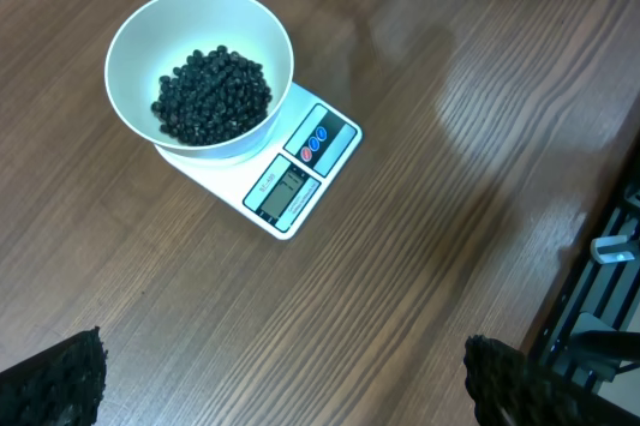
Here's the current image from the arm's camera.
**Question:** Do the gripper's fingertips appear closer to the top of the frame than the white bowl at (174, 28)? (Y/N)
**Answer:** N

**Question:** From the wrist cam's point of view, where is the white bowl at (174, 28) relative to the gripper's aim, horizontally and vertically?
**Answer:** 12.0 centimetres to the left, then 7.2 centimetres up

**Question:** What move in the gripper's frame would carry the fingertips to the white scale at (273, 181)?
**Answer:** 2.2 centimetres to the left, then 7.2 centimetres down, then 30.7 centimetres forward

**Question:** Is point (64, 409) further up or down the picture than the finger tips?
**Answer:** down

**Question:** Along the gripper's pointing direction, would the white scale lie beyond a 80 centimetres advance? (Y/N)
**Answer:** N

